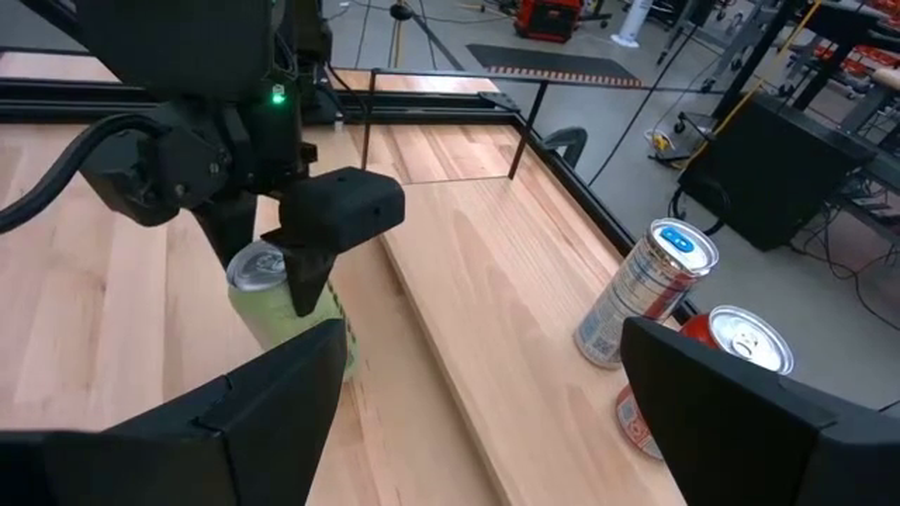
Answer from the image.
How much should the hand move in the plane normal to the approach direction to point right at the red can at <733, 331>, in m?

Right: 0.175 meters, then down: 0.092 meters

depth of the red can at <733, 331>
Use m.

Around 0.292 meters

